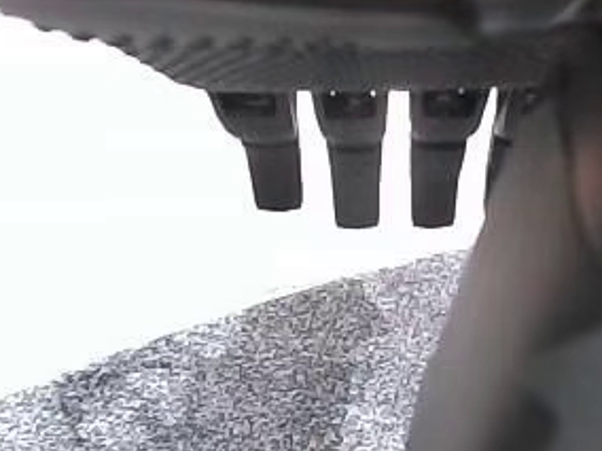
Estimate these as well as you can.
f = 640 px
> what is distance of the spot at (259, 197) to the camera
(Unit: centimeters)
16.7 centimeters
> what is distance of the spot at (49, 447) to the camera
(Unit: centimeters)
46.4 centimeters
> what is distance of the spot at (268, 30) to the camera
(Unit: centimeters)
6.6 centimeters
> what is distance of the spot at (221, 367) to the camera
(Unit: centimeters)
48.0 centimeters
> what is distance of the spot at (537, 413) to the camera
(Unit: centimeters)
4.9 centimeters
> what is distance of the spot at (365, 70) to the camera
(Unit: centimeters)
7.7 centimeters
> From where this photo was taken, how far away is the spot at (410, 297)? (Unit: centimeters)
49.7 centimeters
> how far the spot at (537, 413) from the spot at (365, 70)
(Unit: centimeters)
4.5 centimeters
